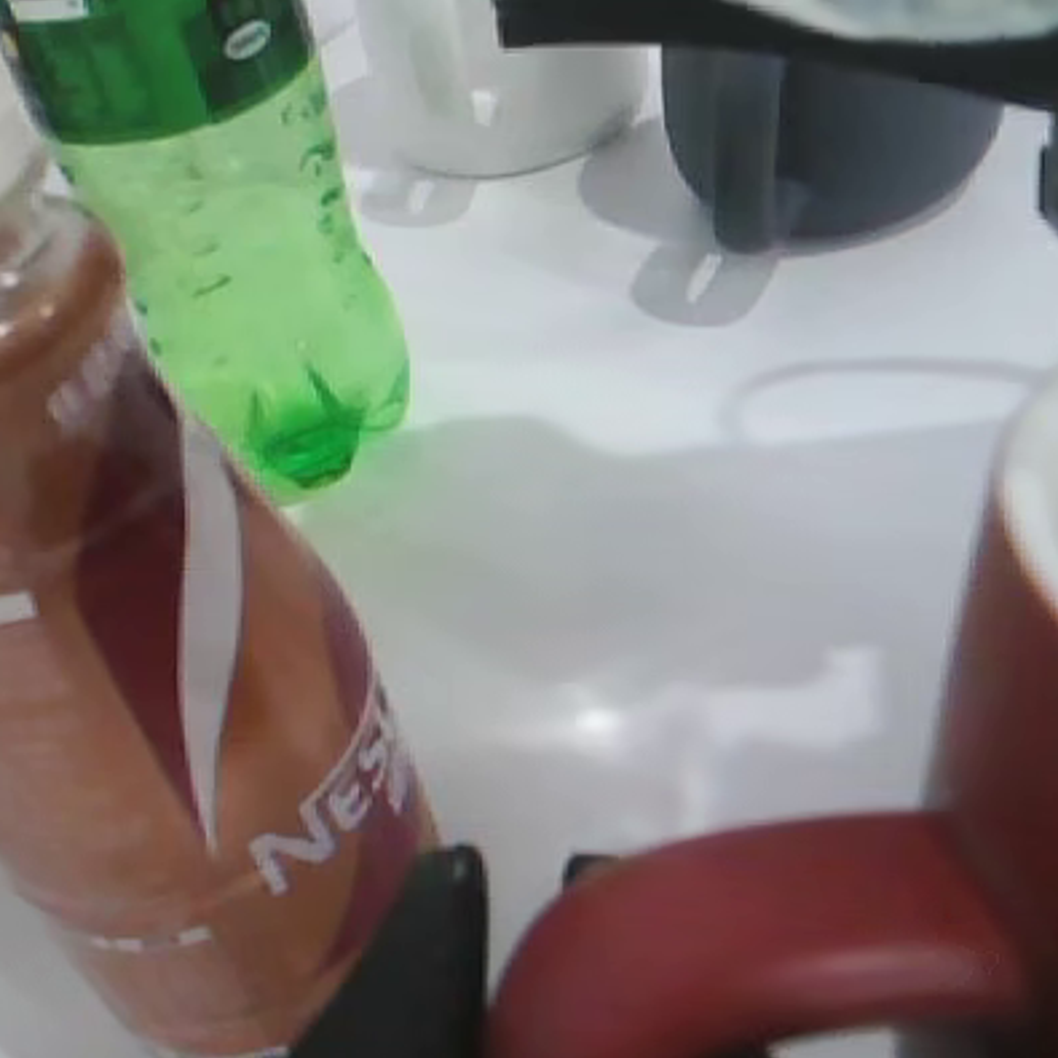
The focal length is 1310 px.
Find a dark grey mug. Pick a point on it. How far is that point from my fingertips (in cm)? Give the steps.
Where the fingertips would meet: at (515, 941), depth ≈ 12.0 cm
Dark grey mug: at (802, 151), depth ≈ 33.1 cm
Forward = object depth − fingertip depth = 33.1 − 12.0 = 21.1 cm
Right of the fingertips ≈ 7.6 cm
Down from the fingertips ≈ -14.3 cm
Straight-line distance = √(forward² + right² + down²) = √(21.1² + 7.6² + (-14.3)²) = 26.6 cm
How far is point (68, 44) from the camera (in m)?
0.247
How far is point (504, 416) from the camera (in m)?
0.326
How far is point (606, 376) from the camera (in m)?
0.331
